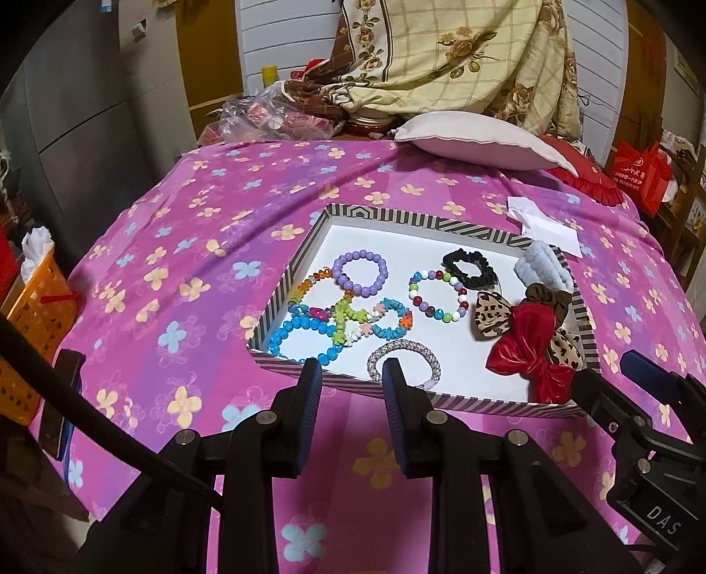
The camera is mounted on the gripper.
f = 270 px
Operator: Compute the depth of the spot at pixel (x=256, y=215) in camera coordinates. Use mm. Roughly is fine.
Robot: 369 millimetres.
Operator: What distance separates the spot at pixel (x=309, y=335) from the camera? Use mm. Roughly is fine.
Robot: 258 millimetres.
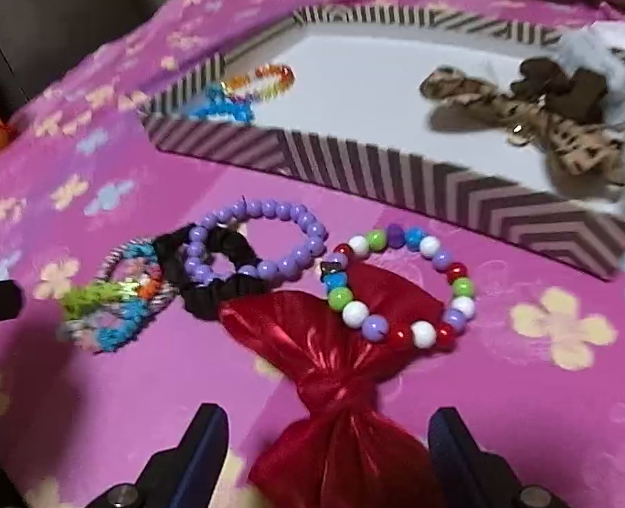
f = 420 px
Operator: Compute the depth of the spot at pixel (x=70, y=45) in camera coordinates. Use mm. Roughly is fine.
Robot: 1129 millimetres.
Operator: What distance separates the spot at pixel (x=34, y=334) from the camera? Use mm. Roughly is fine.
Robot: 217 millimetres.
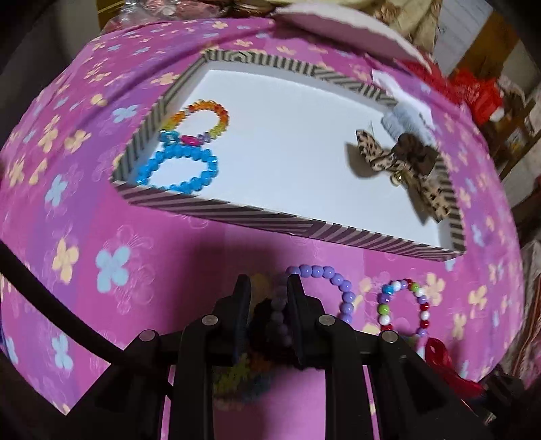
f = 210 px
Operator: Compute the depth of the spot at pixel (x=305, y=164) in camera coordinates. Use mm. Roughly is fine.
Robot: 187 millimetres.
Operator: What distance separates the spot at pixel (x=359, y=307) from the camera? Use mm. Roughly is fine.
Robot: 150 millimetres.
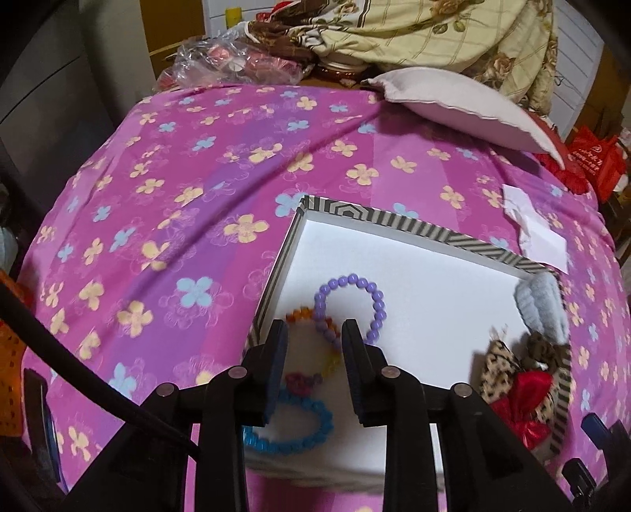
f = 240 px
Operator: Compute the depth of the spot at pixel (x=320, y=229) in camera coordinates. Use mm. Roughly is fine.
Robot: 243 millimetres.
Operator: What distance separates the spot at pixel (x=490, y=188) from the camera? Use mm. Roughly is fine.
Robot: 308 millimetres.
